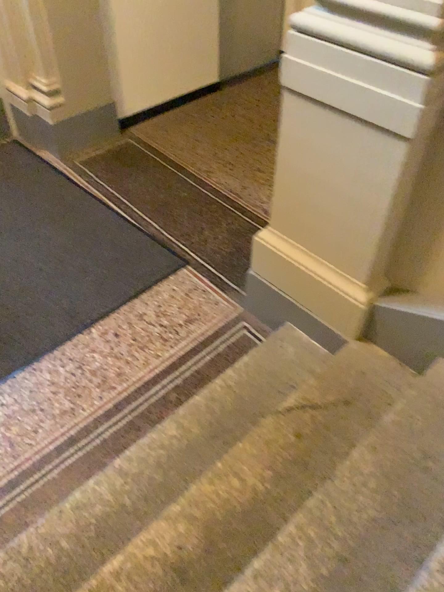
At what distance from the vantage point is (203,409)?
6.62 feet

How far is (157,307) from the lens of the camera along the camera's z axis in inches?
102

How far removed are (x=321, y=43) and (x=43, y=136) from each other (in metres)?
2.62

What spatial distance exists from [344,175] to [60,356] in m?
1.55

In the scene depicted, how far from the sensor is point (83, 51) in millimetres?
3352

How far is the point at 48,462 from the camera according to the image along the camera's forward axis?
1.99m

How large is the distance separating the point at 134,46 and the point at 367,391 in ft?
10.0

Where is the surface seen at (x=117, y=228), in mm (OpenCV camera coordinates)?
(-641, -378, 3055)

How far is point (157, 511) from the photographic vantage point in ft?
5.60

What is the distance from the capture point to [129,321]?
2.53 metres

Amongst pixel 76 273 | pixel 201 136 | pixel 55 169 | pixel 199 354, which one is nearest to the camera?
pixel 199 354

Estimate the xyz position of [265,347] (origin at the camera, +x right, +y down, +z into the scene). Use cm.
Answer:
(21, 26, 225)

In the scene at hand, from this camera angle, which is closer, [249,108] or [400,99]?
[400,99]

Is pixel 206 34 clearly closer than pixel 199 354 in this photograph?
No

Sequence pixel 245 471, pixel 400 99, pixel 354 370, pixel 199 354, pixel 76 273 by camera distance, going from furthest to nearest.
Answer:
pixel 76 273, pixel 199 354, pixel 354 370, pixel 245 471, pixel 400 99

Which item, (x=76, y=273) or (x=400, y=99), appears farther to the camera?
(x=76, y=273)

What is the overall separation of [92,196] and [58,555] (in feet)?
7.49

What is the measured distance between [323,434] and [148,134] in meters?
2.90

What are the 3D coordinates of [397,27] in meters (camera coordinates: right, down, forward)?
(0.51, -0.75, 1.41)

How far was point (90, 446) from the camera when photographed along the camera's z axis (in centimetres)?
204

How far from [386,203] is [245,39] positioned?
356cm

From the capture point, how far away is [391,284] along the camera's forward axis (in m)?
1.97

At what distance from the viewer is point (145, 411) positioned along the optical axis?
2.16 meters
